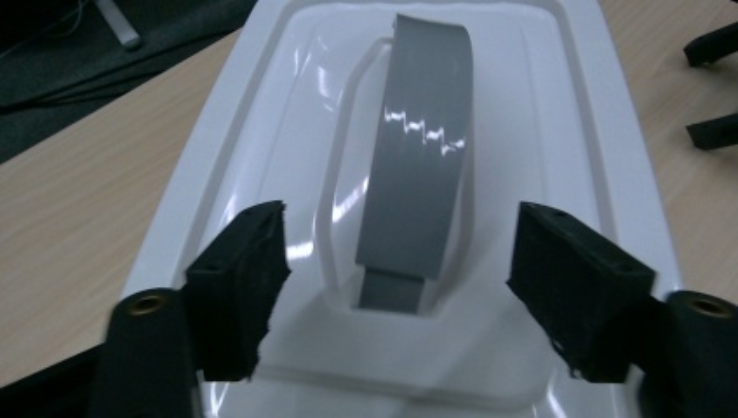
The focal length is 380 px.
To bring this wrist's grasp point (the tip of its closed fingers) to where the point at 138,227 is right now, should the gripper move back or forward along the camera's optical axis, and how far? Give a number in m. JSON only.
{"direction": "forward", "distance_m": 0.176}

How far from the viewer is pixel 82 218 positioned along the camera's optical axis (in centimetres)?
29.7

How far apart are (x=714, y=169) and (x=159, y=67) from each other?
153.2 cm

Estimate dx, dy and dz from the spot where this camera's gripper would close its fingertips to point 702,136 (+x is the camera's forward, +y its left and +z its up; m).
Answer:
(0.157, -0.231, 0.058)

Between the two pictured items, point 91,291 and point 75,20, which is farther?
point 75,20

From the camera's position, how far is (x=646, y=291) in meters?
0.067

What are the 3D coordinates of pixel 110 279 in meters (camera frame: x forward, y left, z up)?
(0.268, 0.184, -0.051)

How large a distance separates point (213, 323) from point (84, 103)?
5.164 ft

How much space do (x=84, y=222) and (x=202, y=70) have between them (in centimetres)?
18.0

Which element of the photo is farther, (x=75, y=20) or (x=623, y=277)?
(x=75, y=20)

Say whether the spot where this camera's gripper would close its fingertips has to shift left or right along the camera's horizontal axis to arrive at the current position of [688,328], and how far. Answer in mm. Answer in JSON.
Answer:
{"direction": "right", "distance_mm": 39}

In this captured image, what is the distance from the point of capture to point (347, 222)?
229mm

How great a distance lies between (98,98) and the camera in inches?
50.54

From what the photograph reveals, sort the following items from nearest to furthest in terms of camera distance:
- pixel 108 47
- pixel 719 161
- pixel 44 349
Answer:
1. pixel 44 349
2. pixel 719 161
3. pixel 108 47

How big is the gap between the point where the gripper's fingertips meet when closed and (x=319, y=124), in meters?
0.172

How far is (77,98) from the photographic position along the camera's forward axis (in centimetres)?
129.1

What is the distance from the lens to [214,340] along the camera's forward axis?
7.0 centimetres

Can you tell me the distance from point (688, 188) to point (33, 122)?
1.684m

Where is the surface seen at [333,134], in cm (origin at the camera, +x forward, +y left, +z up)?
(26.2, 2.3, 5.1)

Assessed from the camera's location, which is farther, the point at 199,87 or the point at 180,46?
the point at 180,46

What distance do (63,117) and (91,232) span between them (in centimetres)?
129.1

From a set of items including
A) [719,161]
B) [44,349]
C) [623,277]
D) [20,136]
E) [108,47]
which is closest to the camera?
[623,277]

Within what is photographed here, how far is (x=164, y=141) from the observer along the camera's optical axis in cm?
33.2

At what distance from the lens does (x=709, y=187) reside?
0.268 metres

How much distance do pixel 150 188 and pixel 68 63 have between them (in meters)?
1.524

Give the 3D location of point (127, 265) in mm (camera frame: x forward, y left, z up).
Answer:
(273, 174, -42)

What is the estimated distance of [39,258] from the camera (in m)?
0.281
